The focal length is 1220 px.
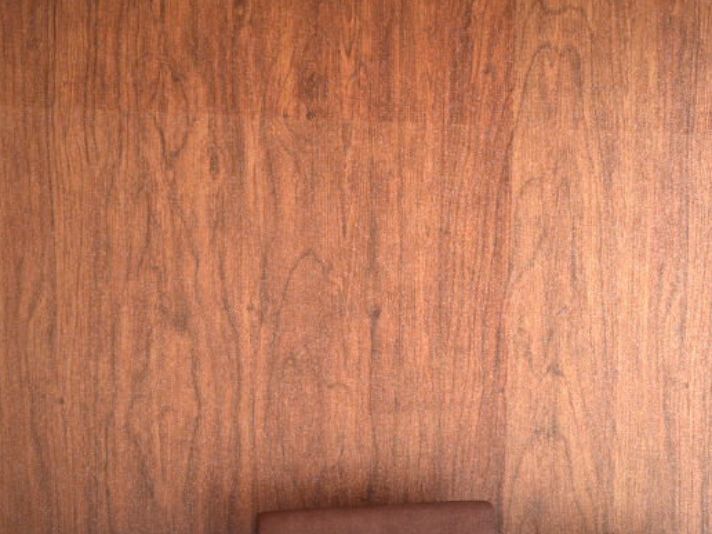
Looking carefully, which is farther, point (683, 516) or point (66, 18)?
point (683, 516)

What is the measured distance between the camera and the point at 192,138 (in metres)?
3.16

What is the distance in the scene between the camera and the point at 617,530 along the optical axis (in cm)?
350

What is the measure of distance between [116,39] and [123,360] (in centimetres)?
80

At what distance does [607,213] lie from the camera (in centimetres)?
346

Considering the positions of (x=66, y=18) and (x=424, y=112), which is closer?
(x=66, y=18)

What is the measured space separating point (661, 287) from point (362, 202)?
3.04 ft

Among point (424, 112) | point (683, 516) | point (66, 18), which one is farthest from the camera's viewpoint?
point (683, 516)

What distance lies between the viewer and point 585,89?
343 cm

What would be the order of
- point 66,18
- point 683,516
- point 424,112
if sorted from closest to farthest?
1. point 66,18
2. point 424,112
3. point 683,516

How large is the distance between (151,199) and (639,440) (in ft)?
5.08

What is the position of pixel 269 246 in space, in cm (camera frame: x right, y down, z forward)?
(-22, -5, 322)

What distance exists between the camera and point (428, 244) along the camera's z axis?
333 centimetres

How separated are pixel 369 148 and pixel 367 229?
0.71 feet

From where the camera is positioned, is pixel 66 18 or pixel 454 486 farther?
pixel 454 486

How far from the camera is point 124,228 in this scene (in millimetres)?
3123

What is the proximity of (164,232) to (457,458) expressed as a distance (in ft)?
3.32

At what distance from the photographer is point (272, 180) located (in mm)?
3214

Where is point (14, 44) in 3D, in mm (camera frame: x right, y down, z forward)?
(-827, -536, 3043)

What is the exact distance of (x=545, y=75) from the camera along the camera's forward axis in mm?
3397

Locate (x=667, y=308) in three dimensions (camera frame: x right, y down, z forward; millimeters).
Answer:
(903, 120, 3517)

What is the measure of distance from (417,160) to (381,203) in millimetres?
153

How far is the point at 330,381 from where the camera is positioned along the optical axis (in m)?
3.27
